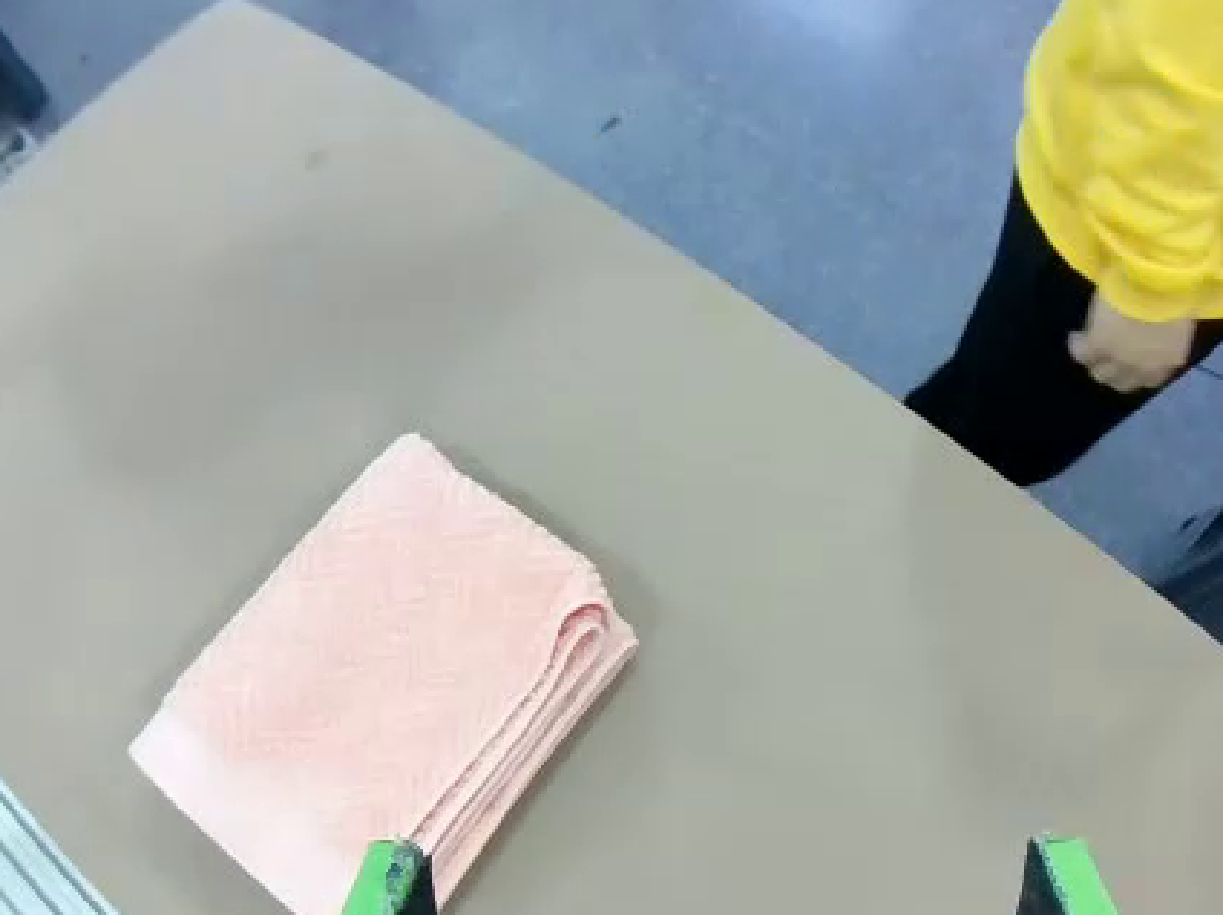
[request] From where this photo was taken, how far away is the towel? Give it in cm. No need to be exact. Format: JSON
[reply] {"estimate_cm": 58}
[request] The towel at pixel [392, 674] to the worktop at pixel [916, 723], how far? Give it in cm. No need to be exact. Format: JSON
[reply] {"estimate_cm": 32}
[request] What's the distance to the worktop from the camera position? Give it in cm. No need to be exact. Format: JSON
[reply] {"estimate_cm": 65}
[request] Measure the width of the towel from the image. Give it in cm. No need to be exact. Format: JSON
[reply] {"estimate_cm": 26}
